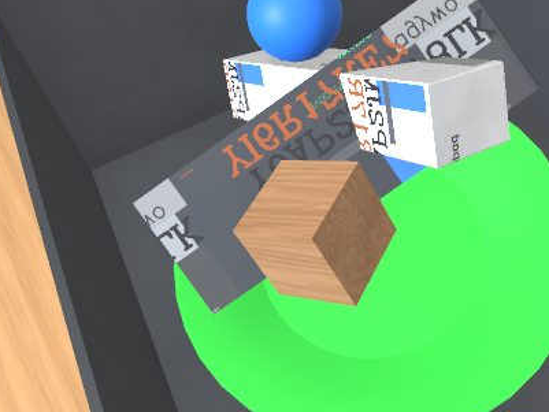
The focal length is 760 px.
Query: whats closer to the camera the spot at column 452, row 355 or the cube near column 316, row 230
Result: The cube near column 316, row 230.
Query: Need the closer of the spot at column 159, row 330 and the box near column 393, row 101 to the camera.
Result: The box near column 393, row 101.
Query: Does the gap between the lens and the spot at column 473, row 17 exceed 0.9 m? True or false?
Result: False.
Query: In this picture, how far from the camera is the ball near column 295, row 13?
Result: 0.391 m.
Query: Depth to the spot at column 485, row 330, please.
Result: 0.416 m.
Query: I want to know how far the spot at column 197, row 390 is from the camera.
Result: 0.443 m.
